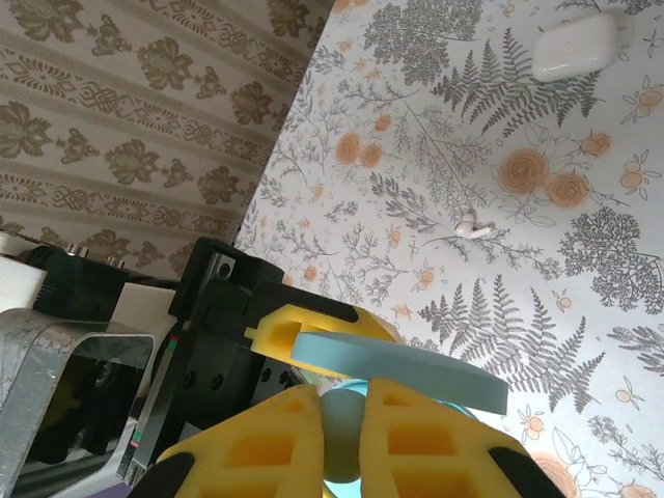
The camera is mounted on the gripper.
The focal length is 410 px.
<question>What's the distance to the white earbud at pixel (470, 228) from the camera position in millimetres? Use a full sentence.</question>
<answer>The white earbud at pixel (470, 228) is at a depth of 368 millimeters.</answer>
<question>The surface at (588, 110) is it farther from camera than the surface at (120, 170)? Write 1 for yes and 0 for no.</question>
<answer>0</answer>
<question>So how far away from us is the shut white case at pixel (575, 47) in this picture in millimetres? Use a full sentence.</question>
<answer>The shut white case at pixel (575, 47) appears at a camera distance of 316 millimeters.</answer>
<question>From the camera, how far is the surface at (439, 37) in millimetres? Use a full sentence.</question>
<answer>Relative to the camera, the surface at (439, 37) sits at a depth of 429 millimeters.</answer>
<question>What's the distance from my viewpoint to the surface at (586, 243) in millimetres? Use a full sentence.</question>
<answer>In camera coordinates, the surface at (586, 243) has a depth of 312 millimeters.</answer>
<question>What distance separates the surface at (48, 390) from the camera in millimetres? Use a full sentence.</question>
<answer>The surface at (48, 390) lies at roughly 88 millimeters from the camera.</answer>
